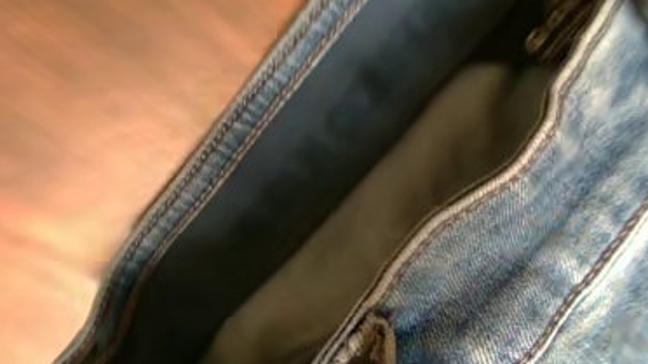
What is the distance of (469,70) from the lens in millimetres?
148

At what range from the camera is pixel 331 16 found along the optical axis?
14.2 cm

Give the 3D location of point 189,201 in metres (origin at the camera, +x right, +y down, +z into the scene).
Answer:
(-0.037, 0.005, 0.164)

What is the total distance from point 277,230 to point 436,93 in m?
0.060

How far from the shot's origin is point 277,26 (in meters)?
0.143

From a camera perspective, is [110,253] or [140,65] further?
[110,253]

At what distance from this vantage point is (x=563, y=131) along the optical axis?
142mm

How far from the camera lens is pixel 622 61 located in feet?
0.454

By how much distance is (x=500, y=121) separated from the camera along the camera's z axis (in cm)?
14.6

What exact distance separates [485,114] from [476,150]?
10 millimetres

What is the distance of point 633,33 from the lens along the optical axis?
0.136 metres

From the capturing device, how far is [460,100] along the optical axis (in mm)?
150

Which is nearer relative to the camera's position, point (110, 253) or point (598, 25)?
point (598, 25)

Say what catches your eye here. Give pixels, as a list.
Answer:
- waistband [406,248]

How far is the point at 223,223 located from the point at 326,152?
3.7 cm

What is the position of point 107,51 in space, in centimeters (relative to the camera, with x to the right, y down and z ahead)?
(-5.3, -3.2, 14.8)
